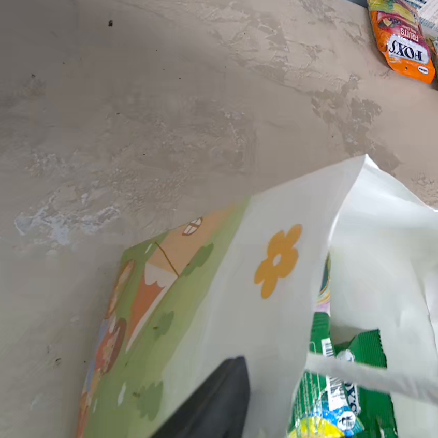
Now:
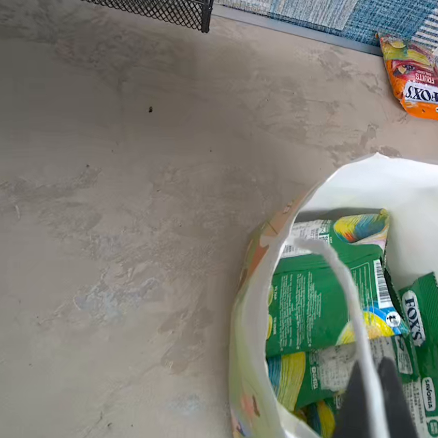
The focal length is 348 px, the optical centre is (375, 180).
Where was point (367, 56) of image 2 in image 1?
[351, 5]
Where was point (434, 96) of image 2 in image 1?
[417, 55]
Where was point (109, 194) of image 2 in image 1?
[59, 111]
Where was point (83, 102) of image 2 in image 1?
[27, 3]
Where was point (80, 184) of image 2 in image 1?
[23, 95]
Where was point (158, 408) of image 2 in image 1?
hidden
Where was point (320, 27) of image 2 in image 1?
out of view
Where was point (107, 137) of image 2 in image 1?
[58, 46]
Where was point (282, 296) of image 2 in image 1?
hidden
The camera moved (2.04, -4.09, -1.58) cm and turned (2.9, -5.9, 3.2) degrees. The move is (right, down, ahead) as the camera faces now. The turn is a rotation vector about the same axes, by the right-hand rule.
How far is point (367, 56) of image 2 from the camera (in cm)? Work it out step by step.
In image 1: (351, 5)
Lens distortion: small, but non-square pixels can throw off triangulation
Estimated depth ≈ 62.0 cm
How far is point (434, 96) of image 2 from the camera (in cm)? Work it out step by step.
In image 1: (417, 55)
Lens distortion: small, but non-square pixels can throw off triangulation
Estimated depth ≈ 63.2 cm
